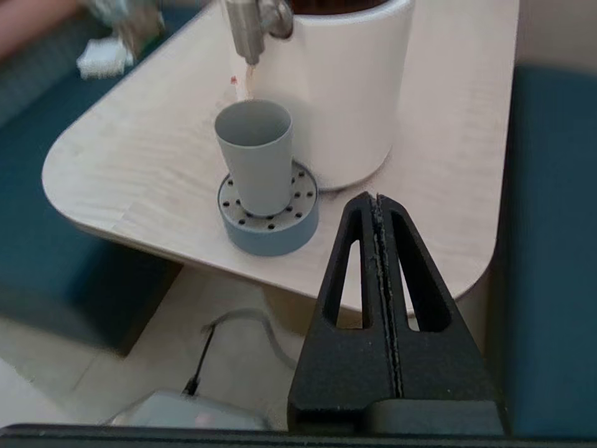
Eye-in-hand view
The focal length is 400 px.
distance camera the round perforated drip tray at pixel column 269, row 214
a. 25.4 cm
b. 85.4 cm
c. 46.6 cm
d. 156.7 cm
c
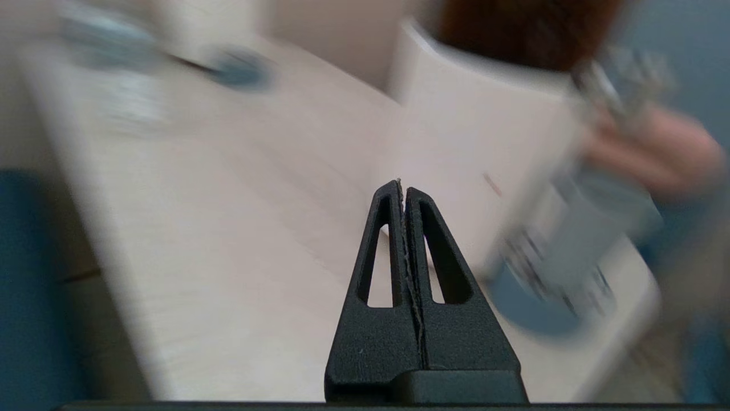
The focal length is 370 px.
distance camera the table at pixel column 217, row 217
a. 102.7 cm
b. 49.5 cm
b
